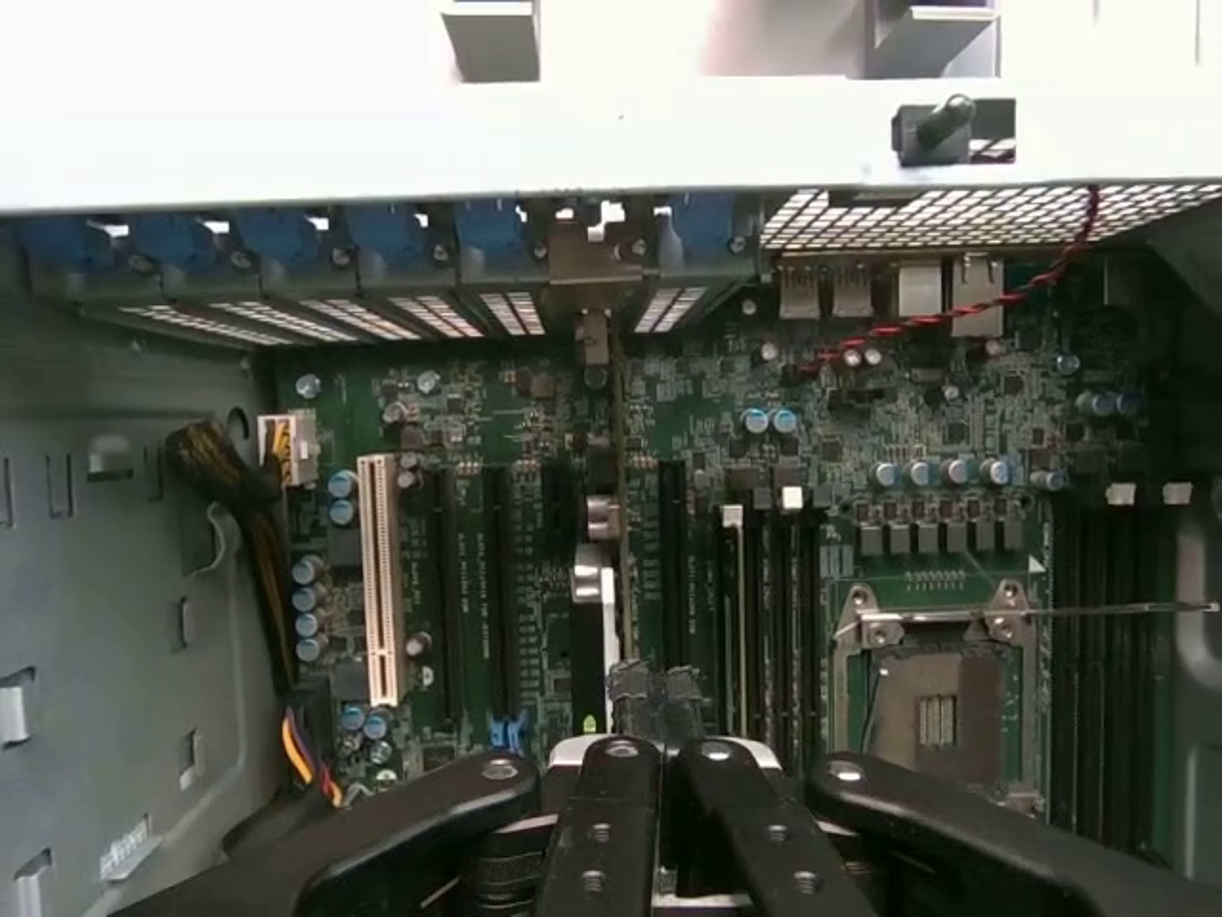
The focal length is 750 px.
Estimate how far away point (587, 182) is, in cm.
11.3
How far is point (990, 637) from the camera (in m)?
0.271
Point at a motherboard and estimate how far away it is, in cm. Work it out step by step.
Position in the image: (837, 545)
Edges: (293, 603), (1164, 550)
Apparent size = √((1164 − 293)² + (603 − 550)²) = 873 px
True size ≈ 31.3 cm
Distance from the camera = focal length × true size ÷ apparent size = 750 × 31.3 ÷ 873 = 26.9 cm
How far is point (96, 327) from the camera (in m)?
0.174
